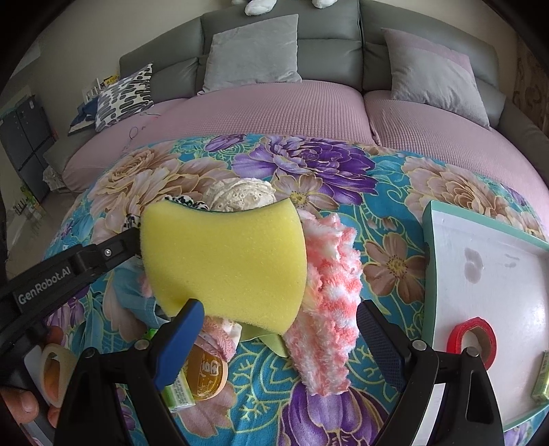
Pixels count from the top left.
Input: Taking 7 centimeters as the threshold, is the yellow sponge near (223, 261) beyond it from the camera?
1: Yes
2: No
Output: 1
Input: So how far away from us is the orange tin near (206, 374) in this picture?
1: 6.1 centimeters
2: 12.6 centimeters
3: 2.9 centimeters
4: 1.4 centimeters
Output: 2
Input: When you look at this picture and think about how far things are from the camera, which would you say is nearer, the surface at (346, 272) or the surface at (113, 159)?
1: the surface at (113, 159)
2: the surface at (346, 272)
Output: 2
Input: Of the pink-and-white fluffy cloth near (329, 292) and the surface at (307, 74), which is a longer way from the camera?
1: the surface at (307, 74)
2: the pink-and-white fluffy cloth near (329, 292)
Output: 1
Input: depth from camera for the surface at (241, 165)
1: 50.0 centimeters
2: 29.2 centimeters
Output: 2
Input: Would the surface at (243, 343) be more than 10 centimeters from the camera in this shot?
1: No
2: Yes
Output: 2
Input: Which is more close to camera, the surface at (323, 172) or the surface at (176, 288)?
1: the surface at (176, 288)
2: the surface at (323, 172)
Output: 1
